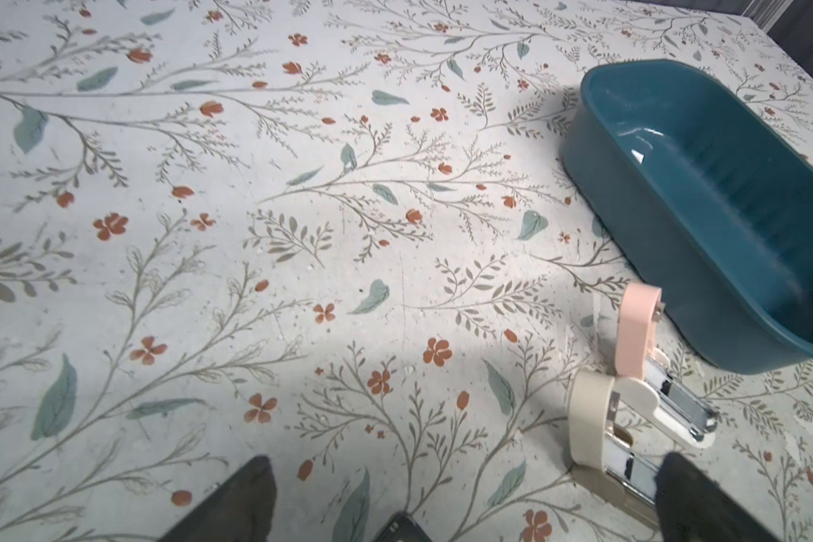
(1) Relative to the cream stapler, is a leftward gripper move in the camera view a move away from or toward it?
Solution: Away from.
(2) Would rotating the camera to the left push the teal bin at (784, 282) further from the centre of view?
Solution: Yes.
